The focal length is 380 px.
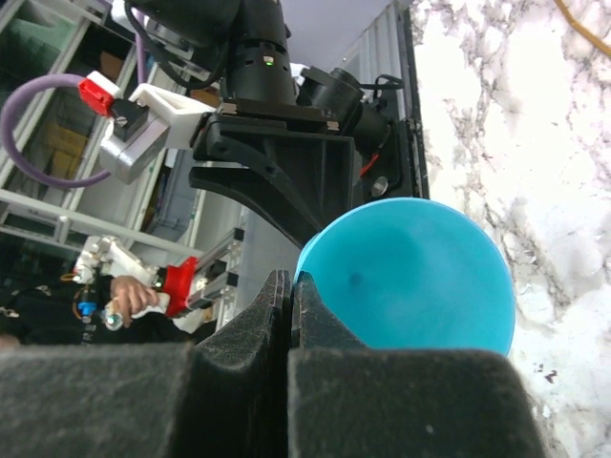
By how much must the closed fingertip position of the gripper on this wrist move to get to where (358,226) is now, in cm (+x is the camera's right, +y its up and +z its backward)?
(2.7, 2.2, -1.0)

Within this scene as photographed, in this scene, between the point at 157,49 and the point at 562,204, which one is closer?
the point at 157,49

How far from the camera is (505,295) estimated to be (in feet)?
0.476

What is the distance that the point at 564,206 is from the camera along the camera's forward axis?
31.2cm

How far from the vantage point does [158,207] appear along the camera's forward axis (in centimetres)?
208.0

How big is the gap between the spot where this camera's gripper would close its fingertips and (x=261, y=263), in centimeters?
64.3

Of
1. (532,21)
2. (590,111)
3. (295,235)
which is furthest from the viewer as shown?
(532,21)

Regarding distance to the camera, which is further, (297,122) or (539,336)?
(539,336)

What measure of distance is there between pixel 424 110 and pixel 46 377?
1.761 ft

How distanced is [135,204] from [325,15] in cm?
171.4

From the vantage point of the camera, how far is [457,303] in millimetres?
159

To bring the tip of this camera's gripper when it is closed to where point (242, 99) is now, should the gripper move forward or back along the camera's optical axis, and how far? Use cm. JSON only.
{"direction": "forward", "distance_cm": 8.9}

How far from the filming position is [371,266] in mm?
172

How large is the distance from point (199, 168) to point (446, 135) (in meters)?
0.316

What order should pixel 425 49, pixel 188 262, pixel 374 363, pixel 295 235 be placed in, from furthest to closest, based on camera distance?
1. pixel 188 262
2. pixel 425 49
3. pixel 295 235
4. pixel 374 363

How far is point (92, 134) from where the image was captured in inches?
80.32

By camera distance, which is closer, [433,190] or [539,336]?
[539,336]

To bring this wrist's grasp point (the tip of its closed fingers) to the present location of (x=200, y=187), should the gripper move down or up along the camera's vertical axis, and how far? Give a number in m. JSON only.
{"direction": "up", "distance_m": 0.053}

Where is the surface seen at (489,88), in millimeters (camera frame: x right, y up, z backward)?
(206, 163, -422)

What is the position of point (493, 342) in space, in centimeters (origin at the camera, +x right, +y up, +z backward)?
(7.2, -4.3, -14.5)

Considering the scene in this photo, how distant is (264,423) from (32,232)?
8.460ft

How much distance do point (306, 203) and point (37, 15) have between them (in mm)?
2715

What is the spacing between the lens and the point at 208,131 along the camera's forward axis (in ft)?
0.764

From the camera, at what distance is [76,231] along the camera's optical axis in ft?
6.359

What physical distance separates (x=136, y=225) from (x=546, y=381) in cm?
201.0

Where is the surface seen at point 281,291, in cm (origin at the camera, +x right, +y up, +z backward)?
(-0.8, -1.9, -11.6)

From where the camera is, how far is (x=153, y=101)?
233 mm
